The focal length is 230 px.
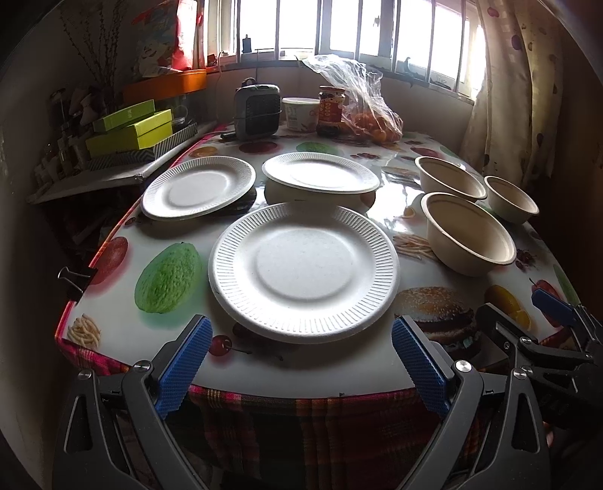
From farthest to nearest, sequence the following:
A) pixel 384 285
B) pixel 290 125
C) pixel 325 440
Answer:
pixel 290 125 → pixel 384 285 → pixel 325 440

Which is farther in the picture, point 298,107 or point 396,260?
point 298,107

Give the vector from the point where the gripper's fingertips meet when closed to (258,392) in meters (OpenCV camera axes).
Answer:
(-0.027, 0.059, 0.003)

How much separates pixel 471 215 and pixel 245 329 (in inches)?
11.79

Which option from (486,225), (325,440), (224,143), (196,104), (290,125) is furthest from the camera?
(196,104)

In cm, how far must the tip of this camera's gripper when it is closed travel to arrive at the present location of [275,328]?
3.5

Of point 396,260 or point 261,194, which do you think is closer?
point 396,260

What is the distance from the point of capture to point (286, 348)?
157 mm

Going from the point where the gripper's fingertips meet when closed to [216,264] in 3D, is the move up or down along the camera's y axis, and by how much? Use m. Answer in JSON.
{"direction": "up", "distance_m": 0.025}

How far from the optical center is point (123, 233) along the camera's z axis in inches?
9.66

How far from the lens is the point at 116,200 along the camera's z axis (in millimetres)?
684

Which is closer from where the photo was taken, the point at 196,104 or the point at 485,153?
the point at 485,153

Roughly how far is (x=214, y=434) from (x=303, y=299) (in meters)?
0.13

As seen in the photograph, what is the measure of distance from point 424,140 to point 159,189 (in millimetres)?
741

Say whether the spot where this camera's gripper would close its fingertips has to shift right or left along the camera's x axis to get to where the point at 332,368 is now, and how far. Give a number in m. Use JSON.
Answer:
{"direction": "right", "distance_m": 0.023}

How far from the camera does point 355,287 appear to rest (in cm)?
19.7

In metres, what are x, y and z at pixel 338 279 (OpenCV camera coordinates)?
(0.034, 0.023, 0.205)

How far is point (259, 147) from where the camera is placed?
45.4 centimetres

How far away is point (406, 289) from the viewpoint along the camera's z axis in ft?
0.65

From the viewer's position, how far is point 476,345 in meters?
0.15

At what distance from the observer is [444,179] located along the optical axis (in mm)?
339

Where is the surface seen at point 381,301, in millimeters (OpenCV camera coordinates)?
(64, 38, 173)

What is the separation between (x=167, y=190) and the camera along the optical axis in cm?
30.9

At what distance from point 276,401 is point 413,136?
0.80 meters

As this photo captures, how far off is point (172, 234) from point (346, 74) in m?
0.60

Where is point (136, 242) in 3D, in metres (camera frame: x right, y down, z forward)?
(-0.201, -0.013, 0.233)

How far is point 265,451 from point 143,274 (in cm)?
19.9
